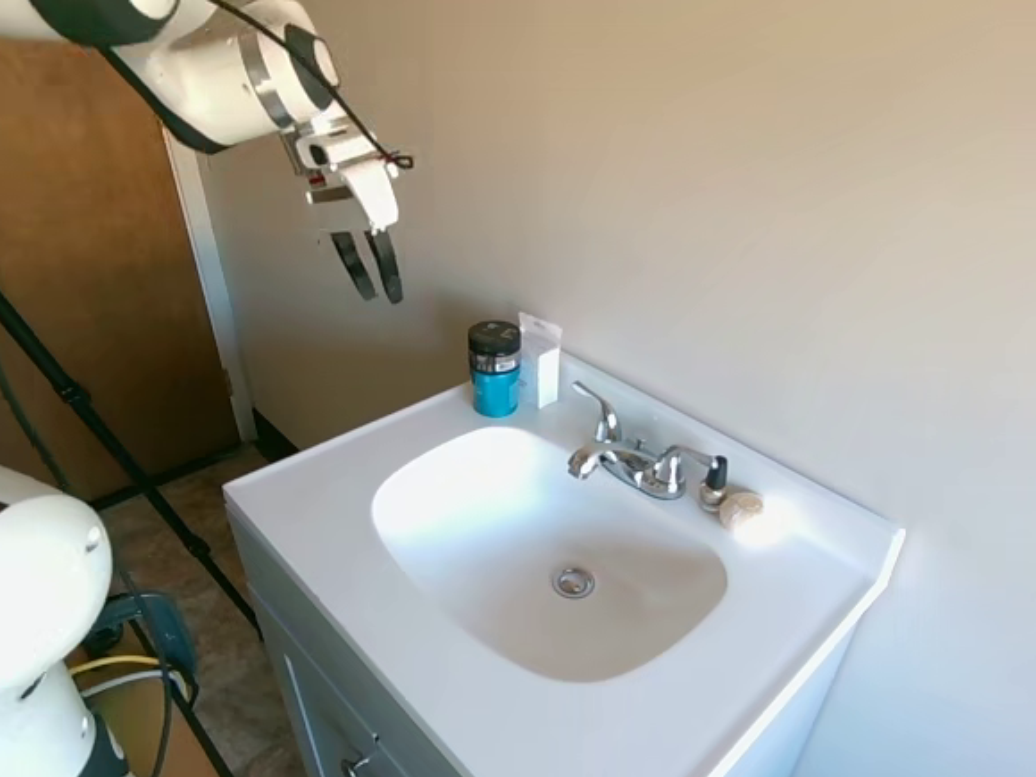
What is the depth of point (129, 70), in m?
0.60
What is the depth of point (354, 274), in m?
0.95
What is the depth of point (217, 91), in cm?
70.4
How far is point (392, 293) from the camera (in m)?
0.90
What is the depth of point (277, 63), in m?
0.70
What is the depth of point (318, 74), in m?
0.72
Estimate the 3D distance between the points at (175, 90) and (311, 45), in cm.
14.5
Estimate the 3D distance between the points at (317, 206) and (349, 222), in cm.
9.4
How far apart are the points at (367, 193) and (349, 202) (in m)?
0.04
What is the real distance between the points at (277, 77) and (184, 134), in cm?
11.6
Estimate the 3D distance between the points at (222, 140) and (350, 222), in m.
0.16
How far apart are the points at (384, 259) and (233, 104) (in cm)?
23.5
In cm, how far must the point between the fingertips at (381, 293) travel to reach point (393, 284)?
5.1
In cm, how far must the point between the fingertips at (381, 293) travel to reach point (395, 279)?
5.4
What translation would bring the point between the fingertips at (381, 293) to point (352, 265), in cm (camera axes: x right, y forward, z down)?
-4.1, 0.9, -4.1
